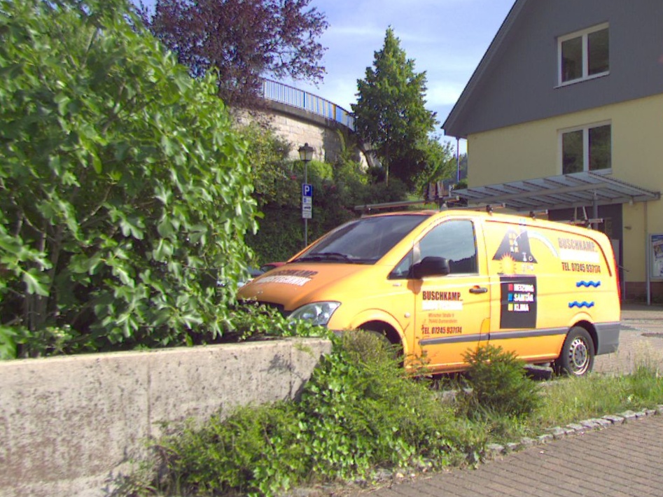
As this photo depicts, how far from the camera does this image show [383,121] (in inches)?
1549

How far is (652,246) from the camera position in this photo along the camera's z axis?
2086cm

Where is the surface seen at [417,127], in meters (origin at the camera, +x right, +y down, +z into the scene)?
(4.61, -6.14, 36.66)

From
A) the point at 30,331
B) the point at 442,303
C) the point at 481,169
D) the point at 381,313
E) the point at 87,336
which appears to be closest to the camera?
the point at 87,336

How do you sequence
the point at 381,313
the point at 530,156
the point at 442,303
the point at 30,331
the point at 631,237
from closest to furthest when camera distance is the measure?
the point at 30,331
the point at 381,313
the point at 442,303
the point at 631,237
the point at 530,156

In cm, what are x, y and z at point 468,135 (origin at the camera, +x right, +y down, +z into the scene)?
(564, -444, 2827)

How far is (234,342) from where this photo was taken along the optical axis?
14.9ft

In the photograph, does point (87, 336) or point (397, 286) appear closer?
point (87, 336)

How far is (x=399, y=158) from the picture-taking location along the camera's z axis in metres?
40.4

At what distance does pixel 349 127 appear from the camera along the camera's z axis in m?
39.5

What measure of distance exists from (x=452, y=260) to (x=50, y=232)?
3.98 meters

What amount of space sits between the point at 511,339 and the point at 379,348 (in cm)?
179

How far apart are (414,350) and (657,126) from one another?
741 inches

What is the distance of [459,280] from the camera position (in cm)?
688

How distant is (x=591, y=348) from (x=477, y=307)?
2138 millimetres

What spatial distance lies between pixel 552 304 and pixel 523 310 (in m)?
0.54

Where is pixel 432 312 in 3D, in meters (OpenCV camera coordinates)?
(0.97, 0.59, 6.59)

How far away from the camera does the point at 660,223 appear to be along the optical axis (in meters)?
21.7

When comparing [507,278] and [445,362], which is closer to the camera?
[445,362]

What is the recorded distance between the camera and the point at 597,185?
2029 cm

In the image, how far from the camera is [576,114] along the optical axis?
2428cm

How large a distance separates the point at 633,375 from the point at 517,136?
19.7 meters
